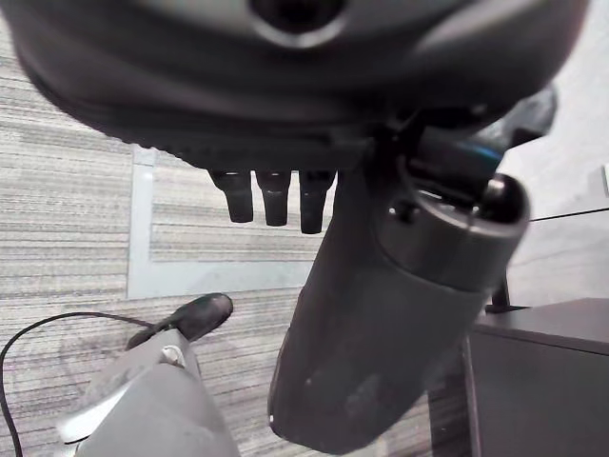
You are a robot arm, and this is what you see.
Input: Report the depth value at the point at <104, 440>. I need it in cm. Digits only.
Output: 16.4
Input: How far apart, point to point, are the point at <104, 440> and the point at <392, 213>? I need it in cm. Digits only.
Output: 20.9
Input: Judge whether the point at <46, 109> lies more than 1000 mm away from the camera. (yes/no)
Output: No
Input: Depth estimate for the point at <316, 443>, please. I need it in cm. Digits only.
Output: 11.6
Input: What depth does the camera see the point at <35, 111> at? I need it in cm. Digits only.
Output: 52.8
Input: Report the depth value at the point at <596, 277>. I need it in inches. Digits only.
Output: 29.4
